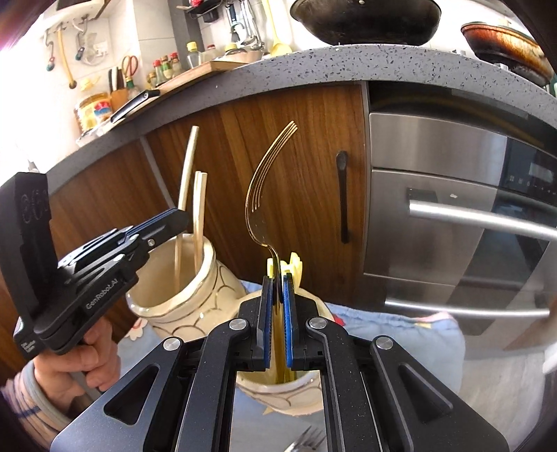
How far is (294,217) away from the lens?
0.375 m

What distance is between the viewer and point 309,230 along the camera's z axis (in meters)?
0.379

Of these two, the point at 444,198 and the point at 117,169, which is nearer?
the point at 444,198

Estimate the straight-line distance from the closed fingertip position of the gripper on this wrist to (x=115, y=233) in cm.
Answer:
14.9

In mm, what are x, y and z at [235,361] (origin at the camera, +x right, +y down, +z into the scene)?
(-16, 47, 65)

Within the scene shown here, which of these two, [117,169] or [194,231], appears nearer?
[194,231]

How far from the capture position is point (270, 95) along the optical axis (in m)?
0.250

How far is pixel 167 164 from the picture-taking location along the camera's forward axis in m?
0.433

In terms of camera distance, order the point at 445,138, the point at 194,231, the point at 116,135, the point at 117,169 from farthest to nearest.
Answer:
1. the point at 117,169
2. the point at 116,135
3. the point at 445,138
4. the point at 194,231

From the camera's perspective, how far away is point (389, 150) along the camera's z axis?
0.764 feet

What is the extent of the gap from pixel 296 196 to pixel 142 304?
0.892 feet

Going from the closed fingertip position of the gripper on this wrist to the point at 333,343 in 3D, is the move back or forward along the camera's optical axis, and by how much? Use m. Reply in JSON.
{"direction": "back", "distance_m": 0.063}

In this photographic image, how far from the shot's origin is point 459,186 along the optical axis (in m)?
0.208

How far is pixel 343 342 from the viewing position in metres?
0.066

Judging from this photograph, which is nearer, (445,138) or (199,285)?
(199,285)

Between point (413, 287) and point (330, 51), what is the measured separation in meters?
0.411

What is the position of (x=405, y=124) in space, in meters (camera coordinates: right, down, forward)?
(0.153, -0.127, 0.203)

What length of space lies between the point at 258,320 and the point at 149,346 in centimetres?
27.6

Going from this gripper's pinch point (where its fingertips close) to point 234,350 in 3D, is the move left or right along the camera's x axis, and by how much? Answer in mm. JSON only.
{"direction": "left", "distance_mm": 17}

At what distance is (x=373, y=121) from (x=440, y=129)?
8.9 centimetres

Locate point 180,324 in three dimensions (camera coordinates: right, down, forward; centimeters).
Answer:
(-6.8, 6.6, 12.7)

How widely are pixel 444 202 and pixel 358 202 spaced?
13.2 centimetres

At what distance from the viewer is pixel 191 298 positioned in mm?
122

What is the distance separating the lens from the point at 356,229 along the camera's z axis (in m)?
0.332

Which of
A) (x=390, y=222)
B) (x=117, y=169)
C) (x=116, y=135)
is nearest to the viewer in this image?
(x=390, y=222)

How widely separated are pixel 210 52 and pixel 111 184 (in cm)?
67.8

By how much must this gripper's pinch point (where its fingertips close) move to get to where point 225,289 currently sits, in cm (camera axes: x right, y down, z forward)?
(-4.1, 0.9, 2.5)
